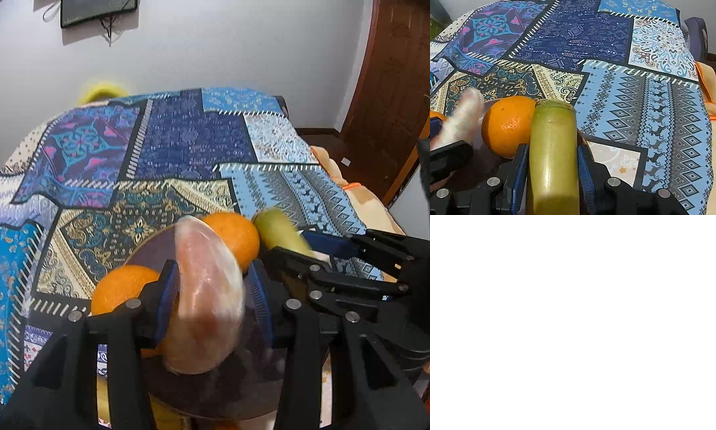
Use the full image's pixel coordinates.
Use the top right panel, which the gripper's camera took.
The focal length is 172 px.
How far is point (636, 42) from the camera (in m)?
0.258
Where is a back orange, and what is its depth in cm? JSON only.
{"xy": [508, 127], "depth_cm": 13.8}
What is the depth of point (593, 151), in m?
0.161
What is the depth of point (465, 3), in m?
1.083
